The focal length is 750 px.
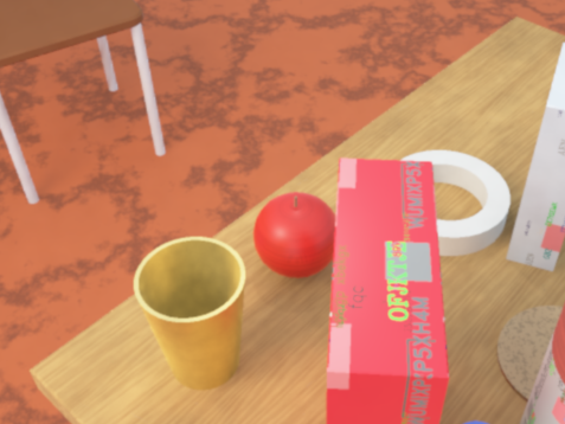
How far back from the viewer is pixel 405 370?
1.140 feet

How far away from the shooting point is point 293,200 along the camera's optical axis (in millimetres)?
613

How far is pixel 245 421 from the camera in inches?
21.54

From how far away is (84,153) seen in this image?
87.75 inches

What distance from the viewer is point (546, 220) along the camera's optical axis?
601mm

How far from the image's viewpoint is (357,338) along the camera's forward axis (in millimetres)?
361

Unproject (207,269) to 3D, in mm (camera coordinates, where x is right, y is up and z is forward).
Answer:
(-55, -43, 556)

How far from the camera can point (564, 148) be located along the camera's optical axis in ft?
1.798

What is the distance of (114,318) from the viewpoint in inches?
24.36

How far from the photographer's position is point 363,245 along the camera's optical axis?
15.91 inches
